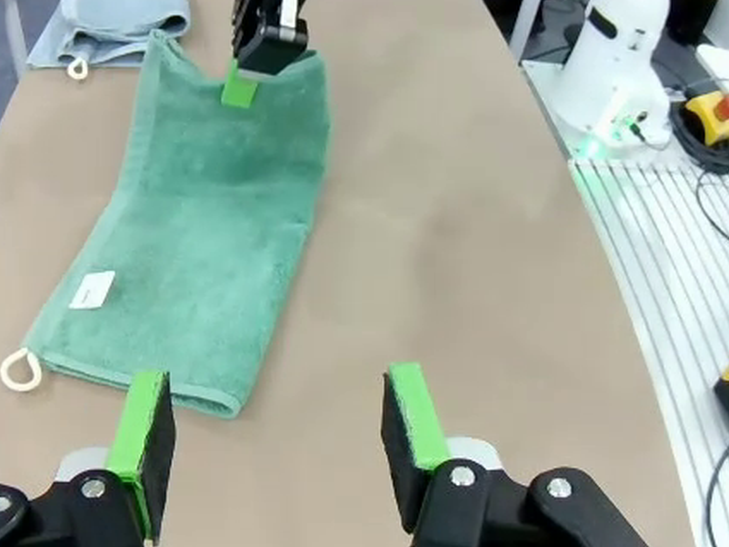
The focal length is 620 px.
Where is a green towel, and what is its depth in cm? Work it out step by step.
Pixel: (203, 223)
Edge pixels: (117, 186), (302, 257)
Span in the image = √((302 - 117)² + (257 - 186)²) = 198 px
Physical span ≈ 17.8 cm
Depth = focal length · physical span / span in the image = 620 · 17.8 / 198 = 55.7 cm
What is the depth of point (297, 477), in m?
0.389
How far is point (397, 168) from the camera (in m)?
0.590
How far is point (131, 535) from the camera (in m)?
0.086
